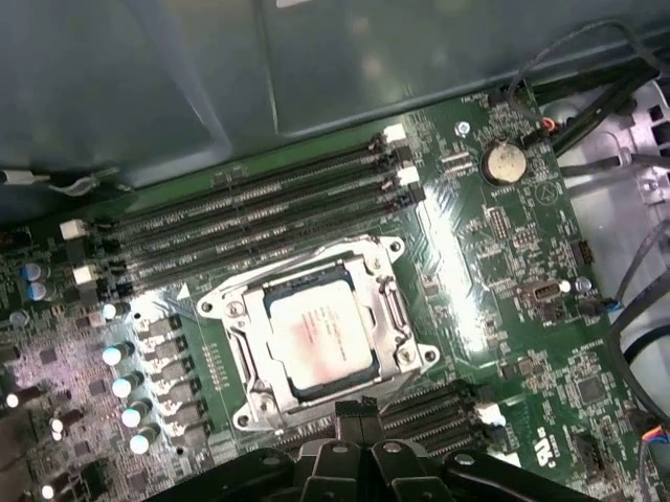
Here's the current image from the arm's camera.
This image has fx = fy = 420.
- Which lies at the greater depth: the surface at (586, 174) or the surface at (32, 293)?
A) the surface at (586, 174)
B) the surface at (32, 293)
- A
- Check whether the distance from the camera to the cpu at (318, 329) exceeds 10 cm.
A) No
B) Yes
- B
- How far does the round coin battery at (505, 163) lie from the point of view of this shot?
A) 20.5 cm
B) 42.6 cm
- A
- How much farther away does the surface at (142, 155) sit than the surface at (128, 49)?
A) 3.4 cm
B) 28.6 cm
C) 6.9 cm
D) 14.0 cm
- C
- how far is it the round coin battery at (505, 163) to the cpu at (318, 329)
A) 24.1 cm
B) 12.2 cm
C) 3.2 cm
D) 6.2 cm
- B
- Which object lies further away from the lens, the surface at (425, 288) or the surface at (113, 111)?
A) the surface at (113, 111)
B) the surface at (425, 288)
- B
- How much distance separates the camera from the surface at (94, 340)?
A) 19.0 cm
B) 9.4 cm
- A
